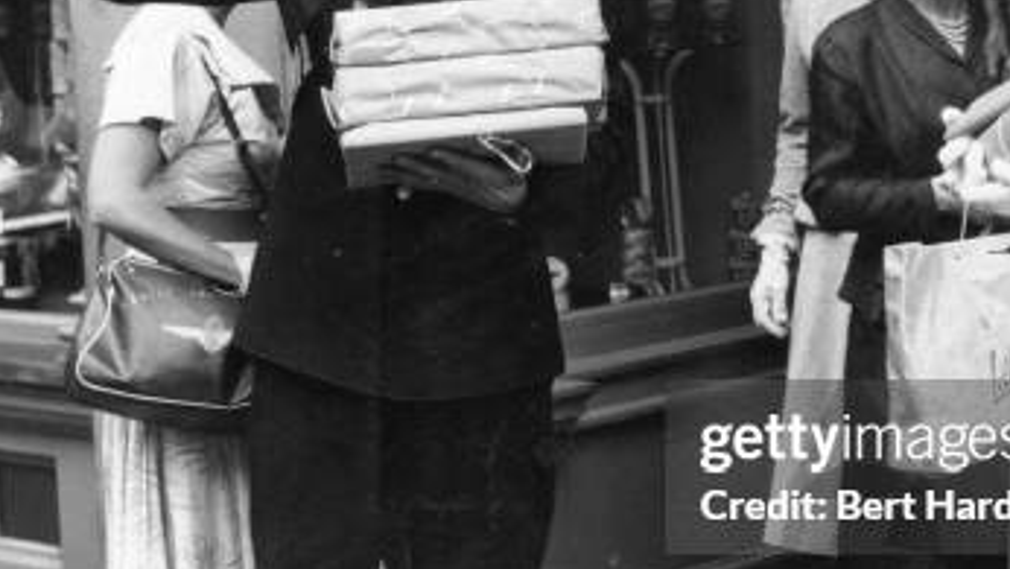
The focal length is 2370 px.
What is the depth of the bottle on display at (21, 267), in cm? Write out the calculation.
Opposite edges: (24, 238), (21, 307)
Actual size ≈ 19.2 cm
Size in pixels = √((24 - 21)² + (307 - 238)²) = 69 px
Distance = focal length × actual size / size in pixels = 2370 × 19.2 / 69 = 659.5 cm
